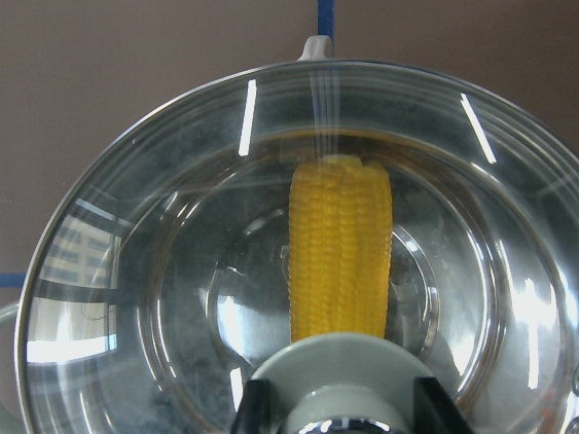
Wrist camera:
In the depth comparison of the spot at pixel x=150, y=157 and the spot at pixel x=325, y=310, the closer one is the spot at pixel x=150, y=157.
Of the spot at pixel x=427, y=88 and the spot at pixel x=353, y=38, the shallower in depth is the spot at pixel x=427, y=88.
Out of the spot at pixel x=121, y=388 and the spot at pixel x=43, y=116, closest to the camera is the spot at pixel x=121, y=388.
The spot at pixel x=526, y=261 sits 22 cm from the camera.
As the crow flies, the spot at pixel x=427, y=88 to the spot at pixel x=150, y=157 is 11 cm.
